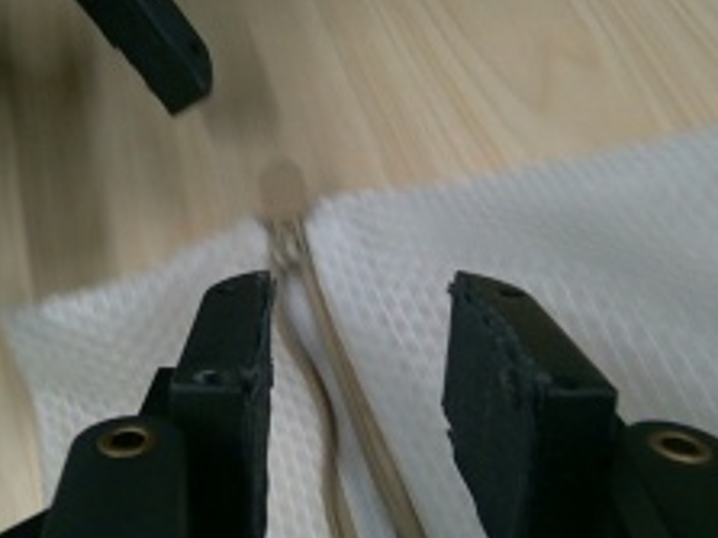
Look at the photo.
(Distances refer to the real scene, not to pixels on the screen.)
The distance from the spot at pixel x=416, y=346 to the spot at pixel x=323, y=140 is 6.9 cm.
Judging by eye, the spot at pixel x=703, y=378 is 16.1 cm from the camera.
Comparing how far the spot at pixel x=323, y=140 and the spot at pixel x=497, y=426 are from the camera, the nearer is the spot at pixel x=497, y=426.
